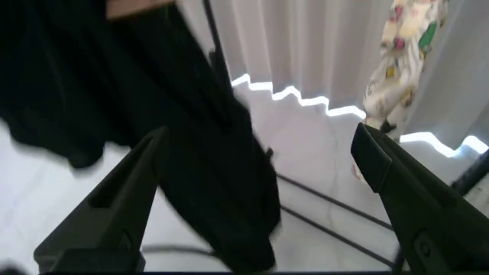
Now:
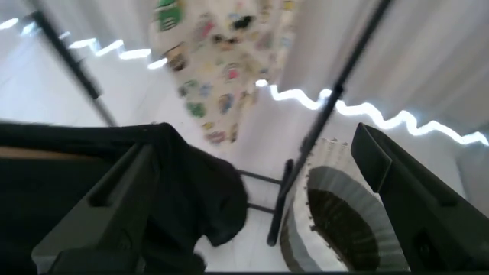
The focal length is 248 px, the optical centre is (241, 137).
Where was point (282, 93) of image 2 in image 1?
[410, 133]
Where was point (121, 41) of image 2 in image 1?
[250, 75]
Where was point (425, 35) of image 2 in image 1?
out of view
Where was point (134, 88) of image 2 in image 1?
[256, 116]
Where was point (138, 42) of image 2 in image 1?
[265, 76]
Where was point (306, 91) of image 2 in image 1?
[443, 133]
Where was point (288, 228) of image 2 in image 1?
out of view
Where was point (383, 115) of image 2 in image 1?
out of view
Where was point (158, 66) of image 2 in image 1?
[279, 97]
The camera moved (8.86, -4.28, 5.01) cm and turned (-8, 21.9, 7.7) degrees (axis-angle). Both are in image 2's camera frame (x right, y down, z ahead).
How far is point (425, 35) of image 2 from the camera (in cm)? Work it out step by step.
In image 1: out of view, so can't triangulate
Depth by eye ≈ 102.3 cm
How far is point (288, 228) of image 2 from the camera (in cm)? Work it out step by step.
In image 1: out of view, so can't triangulate
Depth by eye ≈ 88.3 cm
